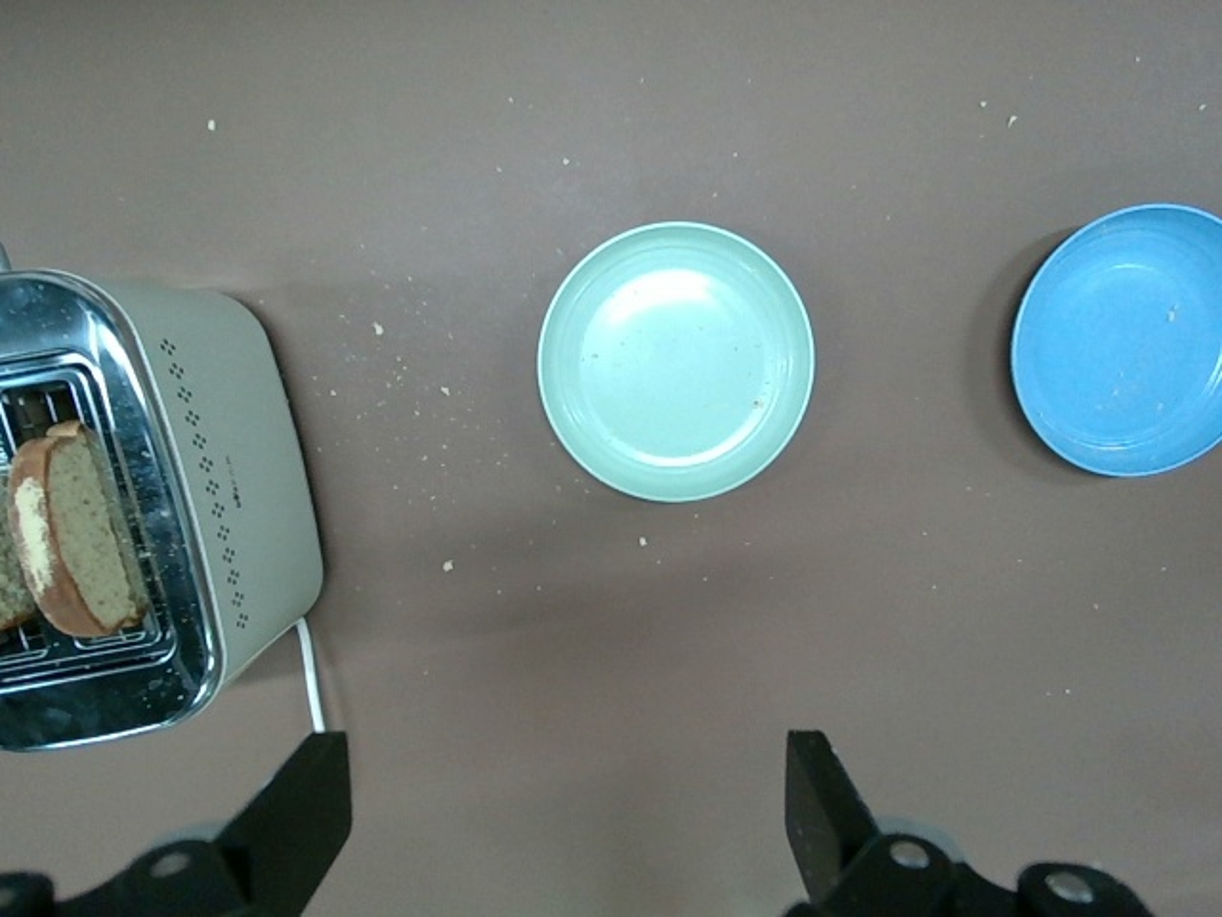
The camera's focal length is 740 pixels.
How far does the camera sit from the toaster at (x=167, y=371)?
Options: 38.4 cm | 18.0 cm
38.4 cm
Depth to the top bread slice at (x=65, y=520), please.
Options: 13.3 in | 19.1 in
13.3 in
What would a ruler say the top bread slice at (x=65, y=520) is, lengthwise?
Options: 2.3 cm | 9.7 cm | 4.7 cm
9.7 cm
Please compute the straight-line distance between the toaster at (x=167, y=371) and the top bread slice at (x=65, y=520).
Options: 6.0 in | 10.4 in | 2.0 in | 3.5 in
3.5 in
